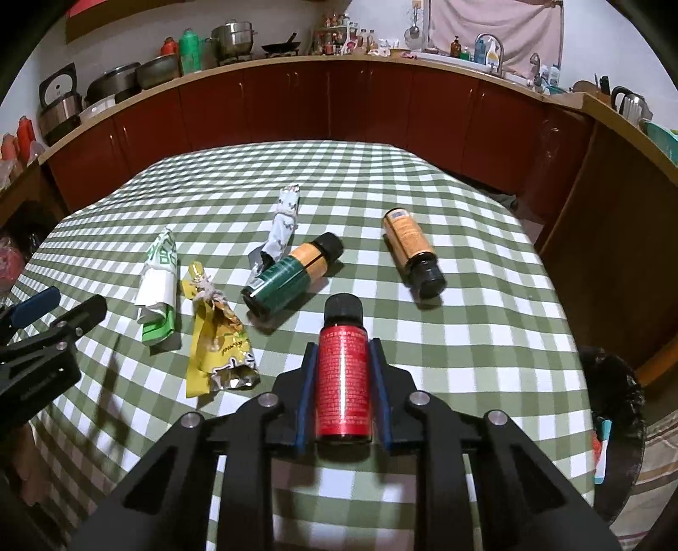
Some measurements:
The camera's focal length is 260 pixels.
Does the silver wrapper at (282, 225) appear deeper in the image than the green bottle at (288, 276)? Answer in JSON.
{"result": true}
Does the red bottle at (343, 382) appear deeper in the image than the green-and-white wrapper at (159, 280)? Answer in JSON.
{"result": false}
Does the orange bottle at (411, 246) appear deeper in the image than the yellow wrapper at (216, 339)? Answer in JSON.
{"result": true}
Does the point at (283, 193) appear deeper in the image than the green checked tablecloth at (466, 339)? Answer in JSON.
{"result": true}
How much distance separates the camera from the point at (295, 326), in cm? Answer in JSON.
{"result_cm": 14.7}
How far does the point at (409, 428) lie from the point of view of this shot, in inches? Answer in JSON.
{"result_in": 2.6}
